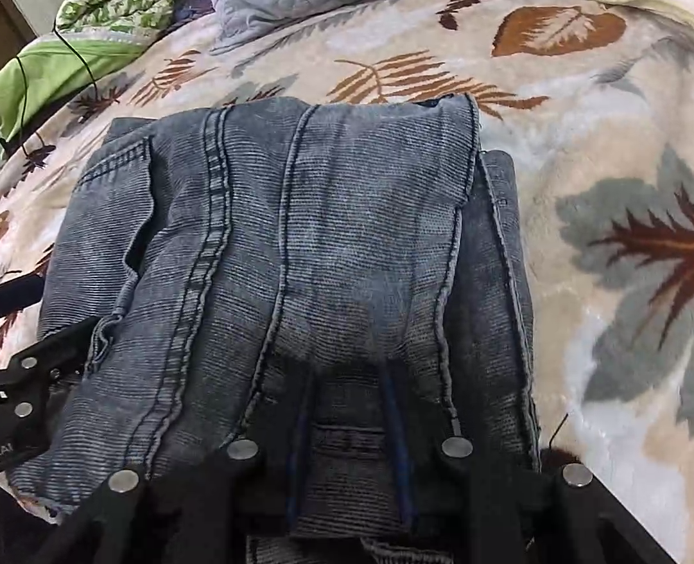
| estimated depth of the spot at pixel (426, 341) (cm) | 11.7 |
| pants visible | true |
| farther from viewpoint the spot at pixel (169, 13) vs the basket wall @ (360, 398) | not visible |
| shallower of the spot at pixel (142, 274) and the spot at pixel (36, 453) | spot at pixel (36, 453) |
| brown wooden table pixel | no brown wooden table in this image |
